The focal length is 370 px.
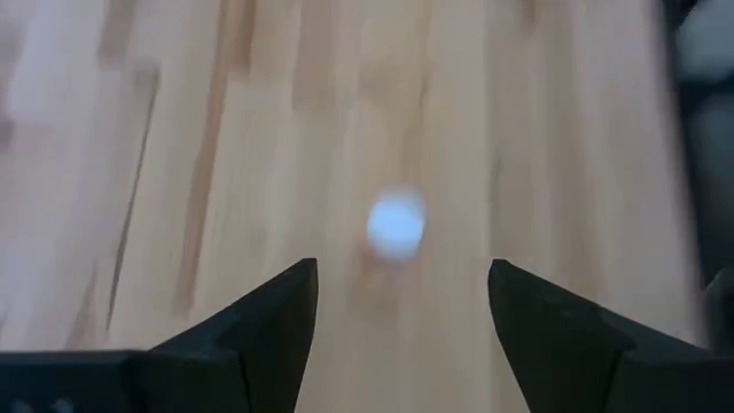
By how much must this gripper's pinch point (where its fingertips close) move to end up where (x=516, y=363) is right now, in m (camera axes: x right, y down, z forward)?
(0.025, 0.018, -0.021)

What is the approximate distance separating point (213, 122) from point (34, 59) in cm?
12.2

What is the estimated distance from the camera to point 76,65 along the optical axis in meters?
0.239

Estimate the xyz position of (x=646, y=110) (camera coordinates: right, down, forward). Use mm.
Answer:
(206, -74, 275)

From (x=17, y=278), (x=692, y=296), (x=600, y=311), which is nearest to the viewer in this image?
(x=600, y=311)

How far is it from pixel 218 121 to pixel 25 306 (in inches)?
5.89

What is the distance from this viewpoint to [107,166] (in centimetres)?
22.6

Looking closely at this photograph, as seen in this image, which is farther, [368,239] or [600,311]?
[368,239]

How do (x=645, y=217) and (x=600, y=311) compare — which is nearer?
(x=600, y=311)

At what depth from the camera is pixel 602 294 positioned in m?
0.240

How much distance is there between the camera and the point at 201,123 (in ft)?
0.784

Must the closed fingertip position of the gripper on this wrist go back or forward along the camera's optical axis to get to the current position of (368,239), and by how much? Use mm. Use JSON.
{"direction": "forward", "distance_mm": 123}

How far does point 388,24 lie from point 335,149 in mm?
105

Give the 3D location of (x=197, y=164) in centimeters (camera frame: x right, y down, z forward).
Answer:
(-10.8, -2.9, 23.3)

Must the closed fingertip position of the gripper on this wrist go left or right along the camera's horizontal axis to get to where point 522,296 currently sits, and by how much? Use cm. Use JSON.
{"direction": "right", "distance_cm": 2.5}

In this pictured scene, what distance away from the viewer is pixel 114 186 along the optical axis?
0.224 m

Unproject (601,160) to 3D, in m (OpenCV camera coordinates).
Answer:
(0.164, -0.035, 0.262)

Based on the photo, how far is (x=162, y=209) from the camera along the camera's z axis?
0.224 m

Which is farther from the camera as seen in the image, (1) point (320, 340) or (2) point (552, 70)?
(2) point (552, 70)

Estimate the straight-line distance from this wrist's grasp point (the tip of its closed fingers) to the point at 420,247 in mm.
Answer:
128

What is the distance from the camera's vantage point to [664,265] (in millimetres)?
249

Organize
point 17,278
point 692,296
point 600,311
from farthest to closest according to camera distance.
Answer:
point 692,296, point 17,278, point 600,311

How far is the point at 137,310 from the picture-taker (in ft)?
0.688

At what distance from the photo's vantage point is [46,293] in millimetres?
207

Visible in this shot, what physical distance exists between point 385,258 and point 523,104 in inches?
5.89

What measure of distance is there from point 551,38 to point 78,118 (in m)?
0.334

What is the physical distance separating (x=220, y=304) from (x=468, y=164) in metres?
0.179
